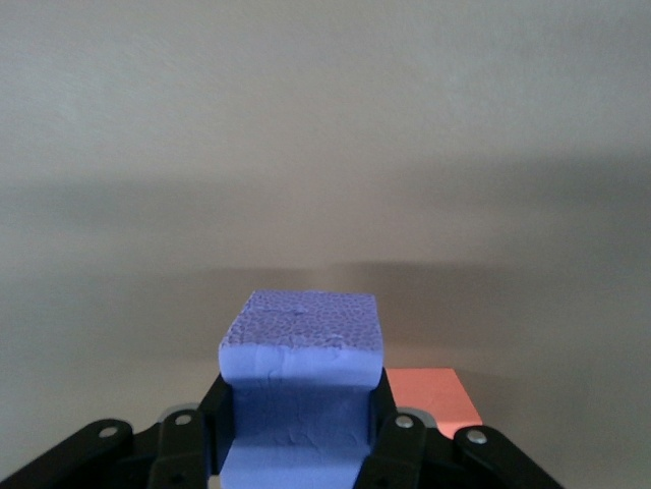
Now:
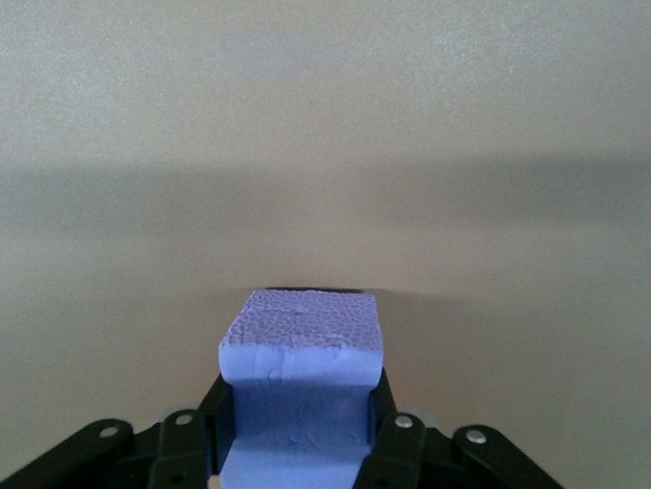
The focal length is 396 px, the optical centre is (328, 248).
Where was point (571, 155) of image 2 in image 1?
[592, 206]
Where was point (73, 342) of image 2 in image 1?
hidden
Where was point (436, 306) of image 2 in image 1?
[497, 311]
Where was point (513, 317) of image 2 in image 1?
[551, 318]
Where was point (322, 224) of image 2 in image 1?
[419, 256]
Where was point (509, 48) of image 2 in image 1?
[549, 138]
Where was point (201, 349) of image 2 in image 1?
hidden
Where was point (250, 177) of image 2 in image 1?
[372, 226]
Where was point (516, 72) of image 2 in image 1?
[554, 153]
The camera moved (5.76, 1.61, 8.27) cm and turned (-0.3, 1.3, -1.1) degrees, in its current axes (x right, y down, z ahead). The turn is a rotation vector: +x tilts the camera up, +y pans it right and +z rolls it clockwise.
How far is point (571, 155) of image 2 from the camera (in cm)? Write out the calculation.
Match in image 1: (592, 206)
Lens distortion: small
Corrected for the turn = (592, 206) rotated by (0.3, -1.3, 1.1) degrees = (580, 209)
Parallax in y = 209 - 155 = 54 px
Pixels from centre = 209 - 248 = -39 px
Depth = (focal length * move down - pixels from centre * move ahead) / parallax = (396 * 1.61 - (-39) * 8.27) / 54 = (637.56 - (-322.53)) / 54 = 960.09 / 54 = 17.8 cm
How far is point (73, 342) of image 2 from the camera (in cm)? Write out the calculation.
Match in image 1: hidden, so can't triangulate
Depth by eye ~ 19.9 cm
